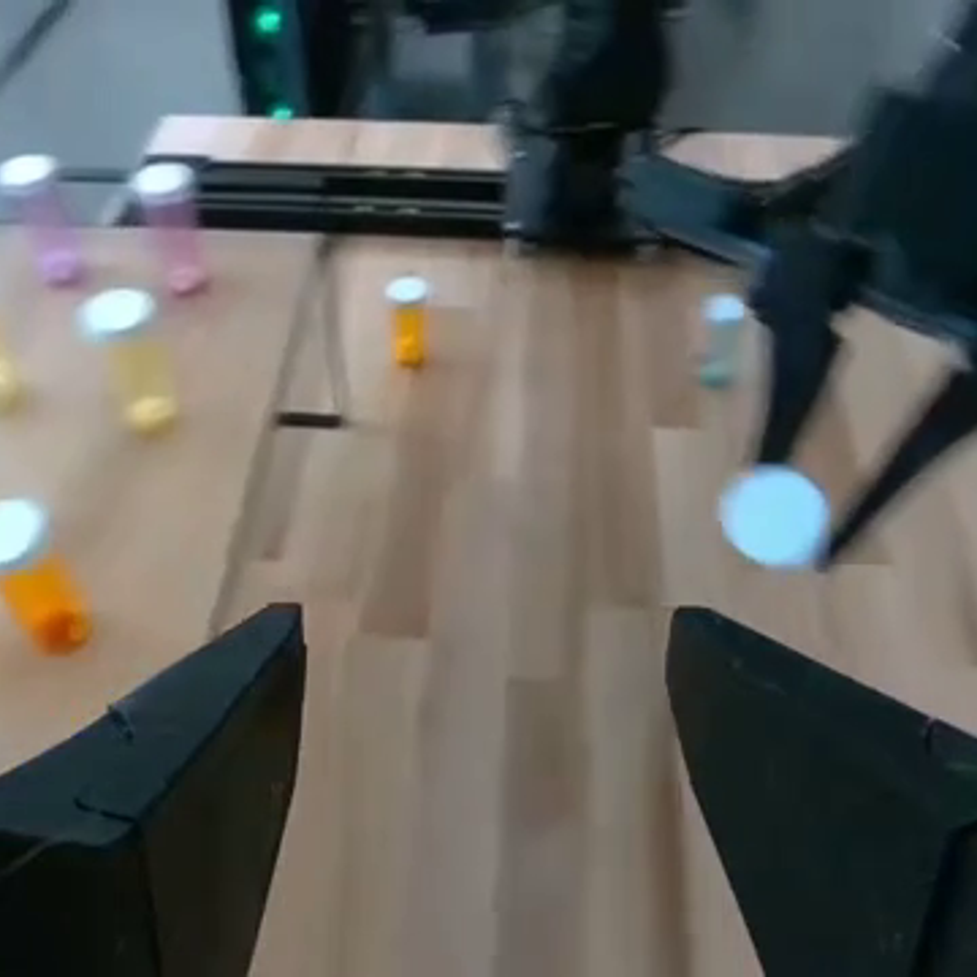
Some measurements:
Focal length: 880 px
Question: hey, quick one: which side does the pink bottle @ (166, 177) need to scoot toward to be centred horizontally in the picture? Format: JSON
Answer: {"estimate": "right"}

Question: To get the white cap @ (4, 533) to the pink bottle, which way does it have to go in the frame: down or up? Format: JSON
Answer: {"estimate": "up"}

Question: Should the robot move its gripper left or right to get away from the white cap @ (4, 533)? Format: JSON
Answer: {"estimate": "right"}

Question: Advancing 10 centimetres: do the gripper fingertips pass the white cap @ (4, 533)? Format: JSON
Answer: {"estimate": false}

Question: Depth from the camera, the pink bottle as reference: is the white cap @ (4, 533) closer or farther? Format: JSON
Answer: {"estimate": "closer"}

